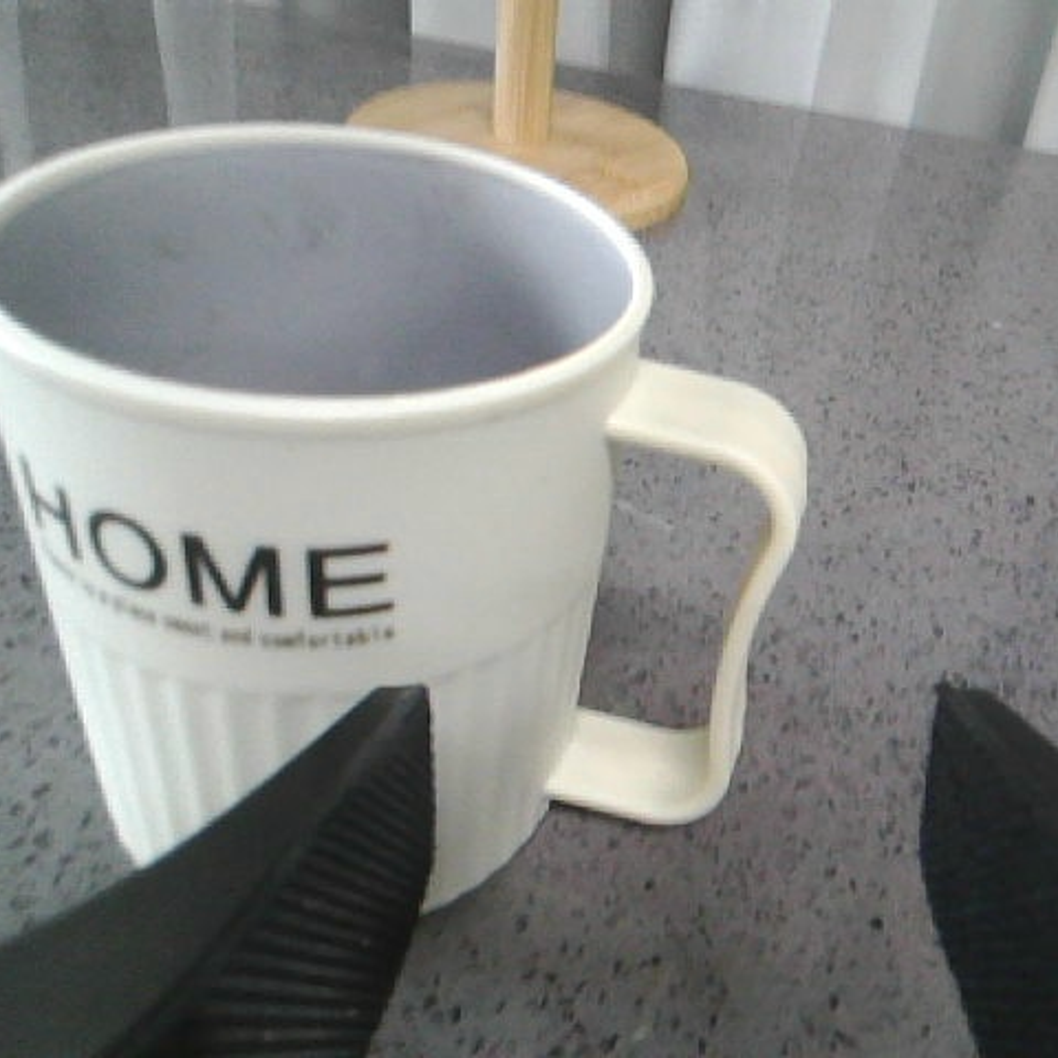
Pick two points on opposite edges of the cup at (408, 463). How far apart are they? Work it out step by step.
Actual size ~ 11.9 cm
Edges: (311, 126), (518, 845)
Size in the image = sqrt((518 - 311)**2 + (845 - 126)**2) = 748 px
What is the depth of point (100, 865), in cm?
17.2
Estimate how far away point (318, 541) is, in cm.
11.8
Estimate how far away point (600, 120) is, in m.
0.457
